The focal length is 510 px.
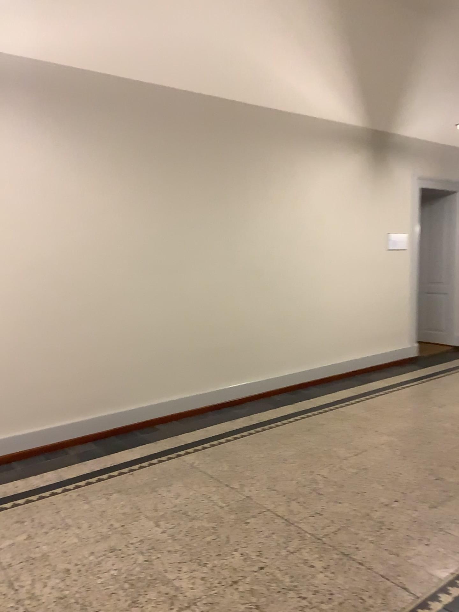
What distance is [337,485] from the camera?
334 cm

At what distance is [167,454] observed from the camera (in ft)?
12.8

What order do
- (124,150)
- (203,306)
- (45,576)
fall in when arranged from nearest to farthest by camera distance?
1. (45,576)
2. (124,150)
3. (203,306)

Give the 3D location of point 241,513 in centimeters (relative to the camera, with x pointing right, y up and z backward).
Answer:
(8, -126, -299)

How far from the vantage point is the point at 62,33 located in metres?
3.94

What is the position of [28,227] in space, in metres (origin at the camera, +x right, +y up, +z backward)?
(-1.52, 0.55, -3.89)

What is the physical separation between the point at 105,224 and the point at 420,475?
121 inches

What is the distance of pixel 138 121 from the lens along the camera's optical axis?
14.4 feet

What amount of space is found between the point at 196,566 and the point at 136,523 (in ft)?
1.77

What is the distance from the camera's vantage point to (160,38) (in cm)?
450

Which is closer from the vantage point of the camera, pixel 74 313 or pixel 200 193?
pixel 74 313

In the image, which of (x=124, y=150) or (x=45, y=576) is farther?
(x=124, y=150)

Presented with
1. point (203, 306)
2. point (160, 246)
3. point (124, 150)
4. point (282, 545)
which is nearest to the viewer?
point (282, 545)

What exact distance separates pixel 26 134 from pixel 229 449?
286 centimetres

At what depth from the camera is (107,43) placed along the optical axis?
417 centimetres

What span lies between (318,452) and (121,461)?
1.48 metres

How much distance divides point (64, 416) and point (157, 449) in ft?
2.73

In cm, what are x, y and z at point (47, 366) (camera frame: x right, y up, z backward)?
(-143, -53, -404)

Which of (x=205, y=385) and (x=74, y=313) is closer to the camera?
(x=74, y=313)

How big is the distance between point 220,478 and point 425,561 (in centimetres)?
141

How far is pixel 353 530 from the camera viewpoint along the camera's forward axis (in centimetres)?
280

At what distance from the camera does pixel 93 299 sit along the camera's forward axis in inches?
167

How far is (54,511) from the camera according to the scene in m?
3.05
